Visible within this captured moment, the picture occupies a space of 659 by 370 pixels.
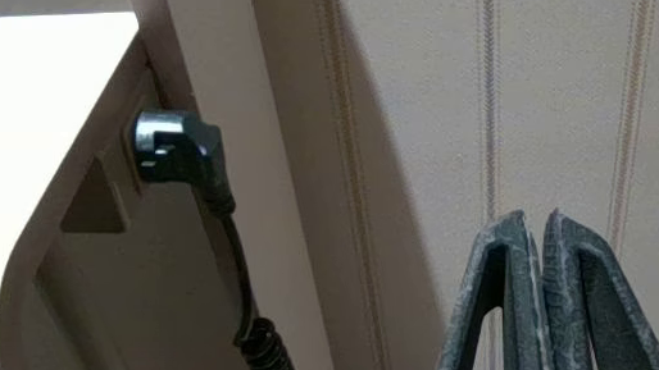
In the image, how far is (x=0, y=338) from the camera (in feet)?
0.98

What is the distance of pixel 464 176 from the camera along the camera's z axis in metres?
0.73

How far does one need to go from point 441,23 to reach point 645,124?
0.658ft

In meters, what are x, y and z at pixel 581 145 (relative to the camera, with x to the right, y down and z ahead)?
(0.217, -0.036, 0.703)

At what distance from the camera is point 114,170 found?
1.304ft

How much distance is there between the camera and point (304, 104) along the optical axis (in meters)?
0.69

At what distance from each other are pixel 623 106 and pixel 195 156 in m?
0.40

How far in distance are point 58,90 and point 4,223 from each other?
88 millimetres

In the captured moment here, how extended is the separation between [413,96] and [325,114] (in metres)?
0.07

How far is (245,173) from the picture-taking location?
1.786 ft

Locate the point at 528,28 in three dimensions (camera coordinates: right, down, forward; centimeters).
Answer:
(15.3, -12.1, 63.7)

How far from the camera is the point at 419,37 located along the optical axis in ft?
2.13

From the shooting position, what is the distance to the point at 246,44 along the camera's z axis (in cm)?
60.2

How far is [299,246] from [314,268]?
0.262ft

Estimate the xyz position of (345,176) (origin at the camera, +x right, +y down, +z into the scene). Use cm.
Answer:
(1.5, -0.8, 74.0)

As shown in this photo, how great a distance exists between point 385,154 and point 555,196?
16.4 centimetres

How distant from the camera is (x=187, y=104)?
0.45 meters

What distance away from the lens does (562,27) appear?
0.64 meters
